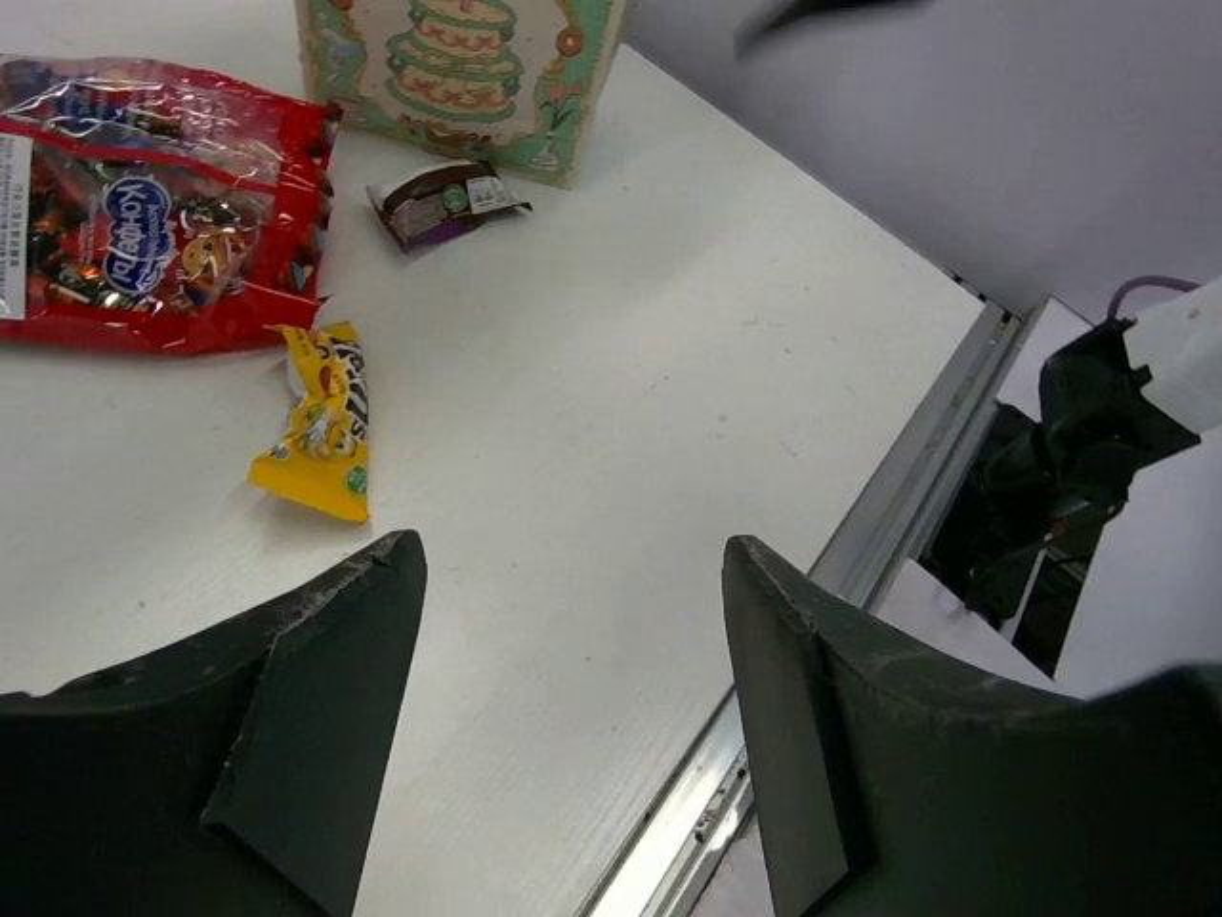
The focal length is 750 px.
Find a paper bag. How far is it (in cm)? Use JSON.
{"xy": [461, 65], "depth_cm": 50.9}
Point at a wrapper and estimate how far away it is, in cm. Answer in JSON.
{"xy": [443, 201], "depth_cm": 52.6}
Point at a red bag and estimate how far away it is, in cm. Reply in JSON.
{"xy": [155, 230], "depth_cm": 41.4}
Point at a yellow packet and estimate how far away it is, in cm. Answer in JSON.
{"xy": [321, 426], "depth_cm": 38.6}
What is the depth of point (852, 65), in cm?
70.6
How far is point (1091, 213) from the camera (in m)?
0.666
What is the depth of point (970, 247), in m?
0.740
